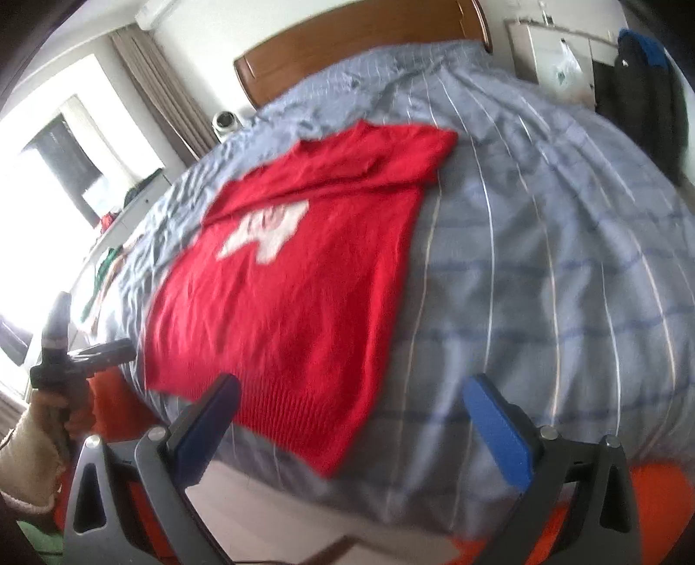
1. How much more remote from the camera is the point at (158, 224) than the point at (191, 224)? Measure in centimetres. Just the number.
17.8
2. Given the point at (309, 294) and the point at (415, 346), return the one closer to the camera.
point at (415, 346)
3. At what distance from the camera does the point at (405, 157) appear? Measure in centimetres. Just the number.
27.8
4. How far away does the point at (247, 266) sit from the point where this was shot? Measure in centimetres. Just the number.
25.1
